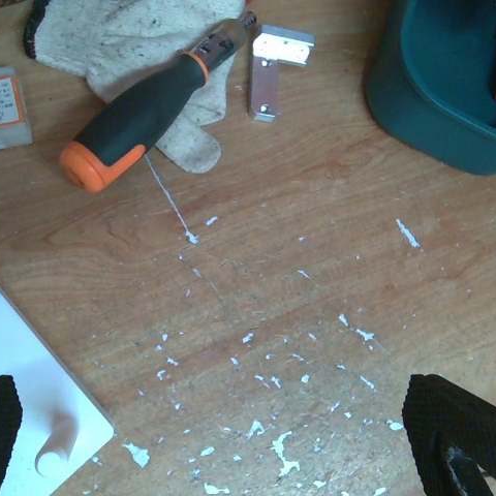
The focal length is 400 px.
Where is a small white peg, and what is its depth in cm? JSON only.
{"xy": [54, 450], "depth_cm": 17.5}
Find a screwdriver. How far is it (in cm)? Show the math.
Pixel: (138, 114)
Endpoints: (145, 77), (179, 113)
Size in pixels = √((179 − 145)² + (113 − 77)²) = 50 px
True size ≈ 3.1 cm
Distance from the camera = focal length × true size / size in pixels = 400 × 3.1 / 50 = 24.8 cm
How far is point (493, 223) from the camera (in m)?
0.336
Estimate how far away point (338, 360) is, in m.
0.285
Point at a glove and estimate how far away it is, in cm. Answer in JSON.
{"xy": [118, 36], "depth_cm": 28.7}
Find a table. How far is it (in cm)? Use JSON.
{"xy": [282, 288], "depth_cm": 28.7}
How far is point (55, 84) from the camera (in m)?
0.283
